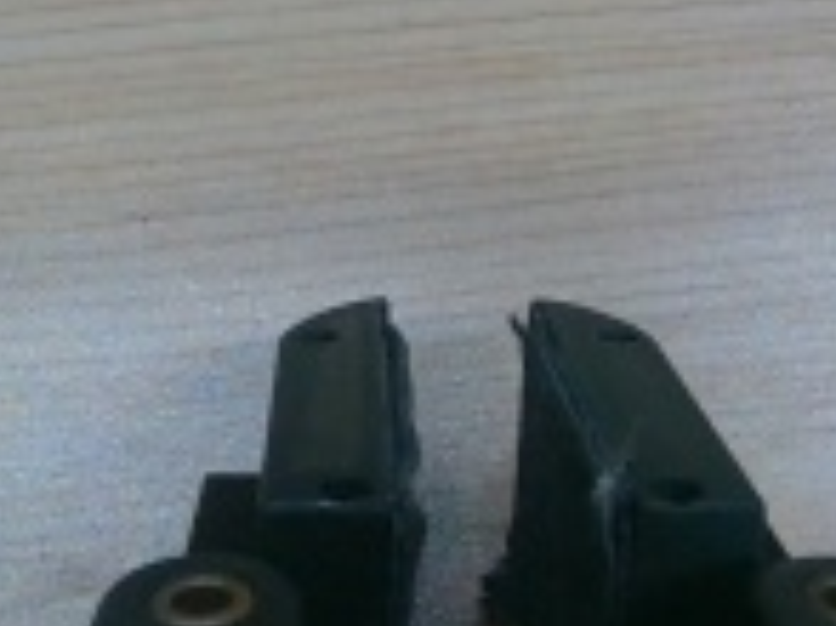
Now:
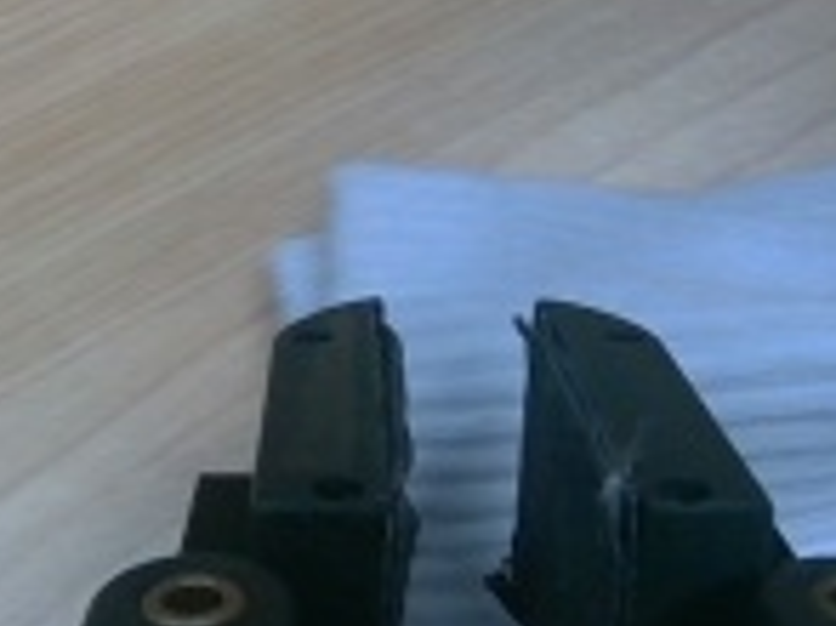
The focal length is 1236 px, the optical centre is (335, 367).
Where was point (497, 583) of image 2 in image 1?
moved
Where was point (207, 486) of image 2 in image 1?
on the gripper
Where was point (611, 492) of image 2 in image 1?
on the gripper
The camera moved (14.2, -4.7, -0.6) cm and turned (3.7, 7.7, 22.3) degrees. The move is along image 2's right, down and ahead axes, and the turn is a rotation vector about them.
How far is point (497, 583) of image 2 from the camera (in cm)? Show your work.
Same point in image 1: it moved, so can't triangulate
Depth by eye ≈ 10.7 cm
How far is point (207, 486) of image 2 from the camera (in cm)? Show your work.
Same point in image 1: it moves with the camera, so can't triangulate
Depth by eye ≈ 8.9 cm
